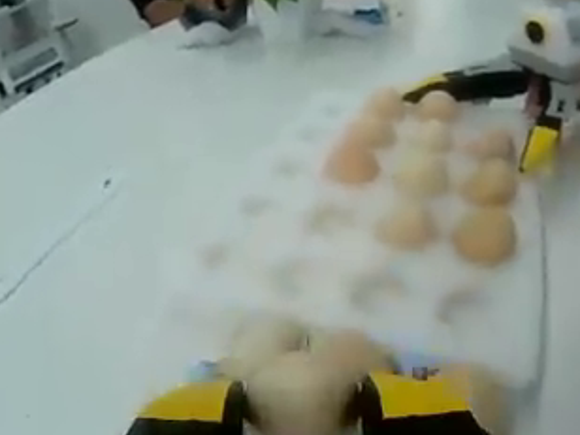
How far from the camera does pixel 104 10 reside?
2.602 metres

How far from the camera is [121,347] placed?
24.1 centimetres

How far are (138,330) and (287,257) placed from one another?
11.5cm

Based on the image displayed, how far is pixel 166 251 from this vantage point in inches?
12.18

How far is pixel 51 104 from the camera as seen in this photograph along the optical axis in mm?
695

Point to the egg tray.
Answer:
(240, 255)

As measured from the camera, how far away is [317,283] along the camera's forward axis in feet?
0.728

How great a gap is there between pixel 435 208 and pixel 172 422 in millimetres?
223

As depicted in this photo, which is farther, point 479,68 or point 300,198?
point 479,68

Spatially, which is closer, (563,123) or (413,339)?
(413,339)

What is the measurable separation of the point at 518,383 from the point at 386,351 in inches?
2.69

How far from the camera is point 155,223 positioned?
0.341 meters

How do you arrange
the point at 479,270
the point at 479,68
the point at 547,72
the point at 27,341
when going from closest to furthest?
the point at 479,270, the point at 27,341, the point at 547,72, the point at 479,68

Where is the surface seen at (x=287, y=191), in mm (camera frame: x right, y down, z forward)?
(-2, -20, 297)

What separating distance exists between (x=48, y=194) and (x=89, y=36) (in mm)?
2940

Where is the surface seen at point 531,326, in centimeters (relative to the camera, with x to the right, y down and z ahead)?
(12.6, 5.9, 17.6)

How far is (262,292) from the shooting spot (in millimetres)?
223

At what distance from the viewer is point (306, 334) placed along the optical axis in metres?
0.196
